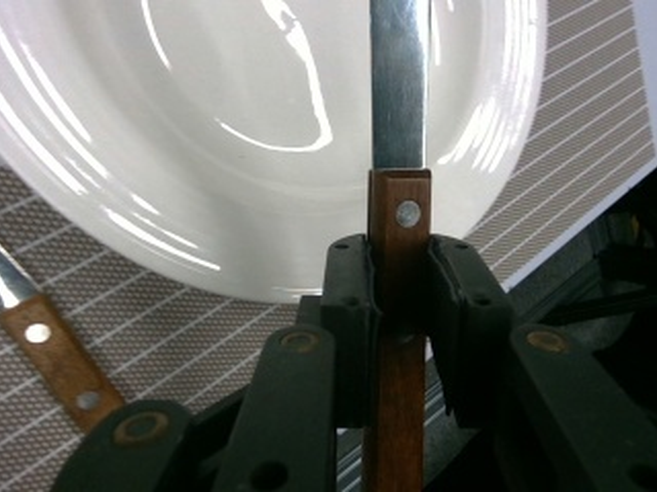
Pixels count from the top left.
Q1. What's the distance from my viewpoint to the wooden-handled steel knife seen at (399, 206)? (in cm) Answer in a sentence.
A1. The depth of the wooden-handled steel knife seen at (399, 206) is 9.0cm.

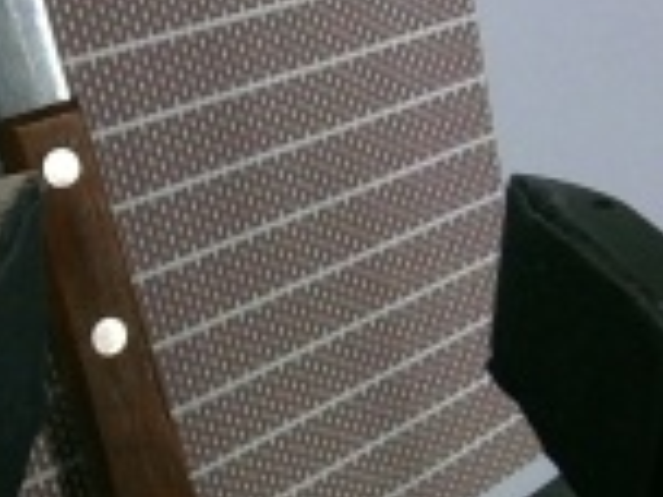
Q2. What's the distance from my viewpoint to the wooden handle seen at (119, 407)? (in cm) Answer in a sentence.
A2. The depth of the wooden handle seen at (119, 407) is 14.8cm.

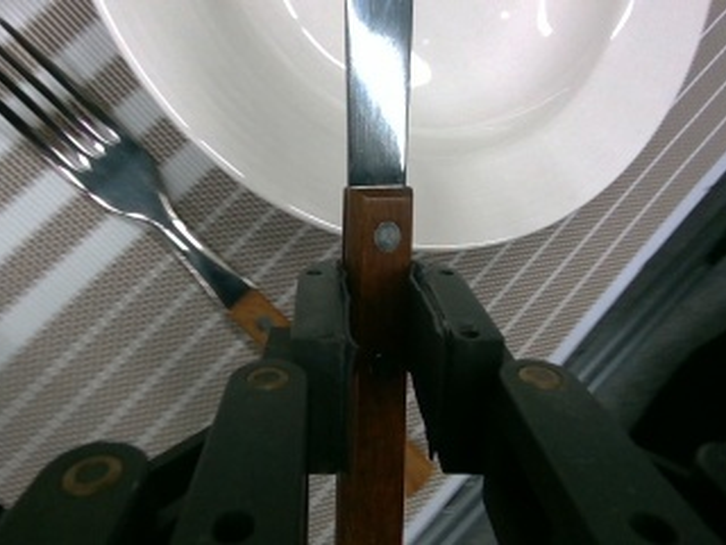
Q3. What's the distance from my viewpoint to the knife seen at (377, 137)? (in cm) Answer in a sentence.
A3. The depth of the knife seen at (377, 137) is 9.2cm.

